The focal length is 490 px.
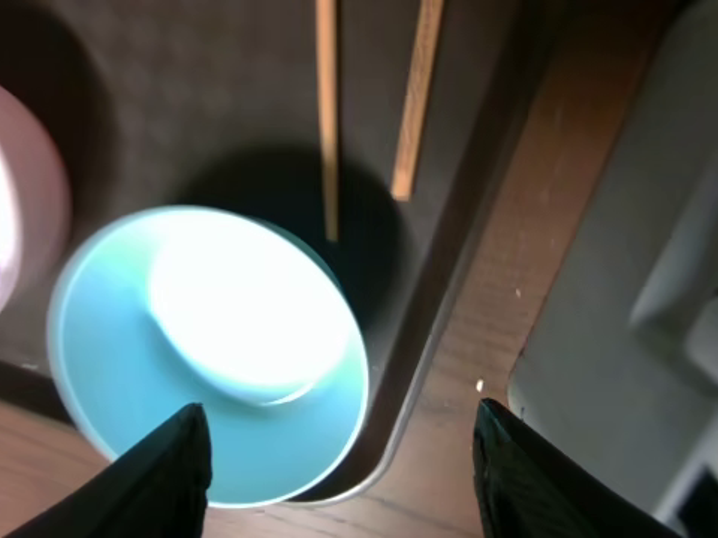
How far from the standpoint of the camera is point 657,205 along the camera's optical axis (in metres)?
0.165

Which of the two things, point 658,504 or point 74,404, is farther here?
point 74,404

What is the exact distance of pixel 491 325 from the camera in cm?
20.6

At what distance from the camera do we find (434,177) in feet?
0.625

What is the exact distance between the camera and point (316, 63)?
18.3 cm

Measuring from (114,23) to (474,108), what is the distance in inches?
5.70

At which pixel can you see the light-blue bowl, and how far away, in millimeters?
[210, 351], 220 millimeters

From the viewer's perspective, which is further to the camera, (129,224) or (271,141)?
(271,141)

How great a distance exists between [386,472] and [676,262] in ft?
0.495

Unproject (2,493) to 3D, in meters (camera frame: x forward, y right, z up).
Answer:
(0.260, -0.201, -0.127)

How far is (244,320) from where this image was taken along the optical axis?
0.213 meters

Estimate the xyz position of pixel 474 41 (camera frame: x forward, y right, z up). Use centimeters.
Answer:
(17.6, 4.2, 8.2)

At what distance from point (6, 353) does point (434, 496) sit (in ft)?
0.730

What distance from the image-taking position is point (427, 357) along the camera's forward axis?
212 mm

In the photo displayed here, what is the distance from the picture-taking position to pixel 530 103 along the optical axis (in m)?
0.181

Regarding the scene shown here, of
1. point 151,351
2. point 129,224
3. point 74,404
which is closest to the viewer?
point 129,224

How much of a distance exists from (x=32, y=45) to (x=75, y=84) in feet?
0.076

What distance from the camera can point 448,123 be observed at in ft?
0.606
